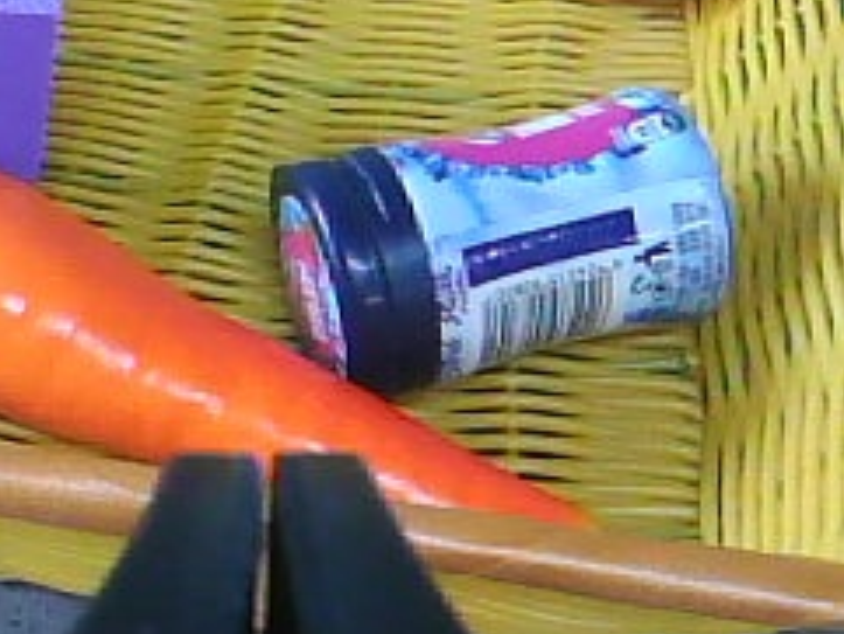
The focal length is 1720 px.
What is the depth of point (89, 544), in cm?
26.7
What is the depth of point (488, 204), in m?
0.319
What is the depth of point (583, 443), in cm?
33.5
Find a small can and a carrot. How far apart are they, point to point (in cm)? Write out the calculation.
Small can: pixel (457, 253), depth ≈ 31.5 cm
Carrot: pixel (5, 295), depth ≈ 31.1 cm
Difference across the image ≈ 8.2 cm
Depth difference = 31.5 - 31.1 = 0.4 cm
Distance = √(difference across the image² + depth difference²) = √(8.2² + 0.4²) = 8.2 cm
